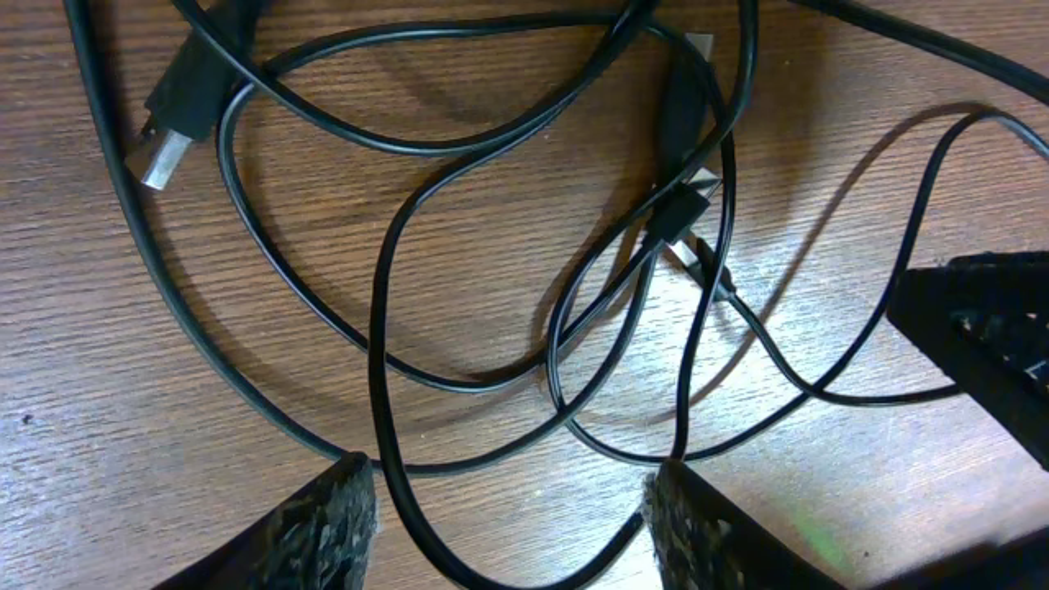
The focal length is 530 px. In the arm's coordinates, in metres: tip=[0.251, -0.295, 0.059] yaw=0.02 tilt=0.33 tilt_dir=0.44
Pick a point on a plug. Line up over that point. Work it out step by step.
Plug: at (187, 97)
Where the gripper would land: (452, 336)
Error right in the image ≈ -0.056 m
Error up in the image ≈ 0.065 m
Image right, in the arm's axes = (cos(yaw), sin(yaw)) = (cos(0.02), sin(0.02)) = (1.000, 0.020)
Image up, in the arm's axes = (-sin(yaw), cos(yaw)) = (-0.020, 1.000)
Move = error right * image right + error up * image up = -0.056 * (1.000, 0.020) + 0.065 * (-0.020, 1.000) = (-0.057, 0.064) m
New position = tip + move = (0.251, -0.295) + (-0.057, 0.064) = (0.194, -0.231) m
Distance to move = sqrt((-0.057)^2 + 0.064^2) = 0.086 m
Lined up before the move (within 0.02 m)? 0.086 >= 0.02, so no
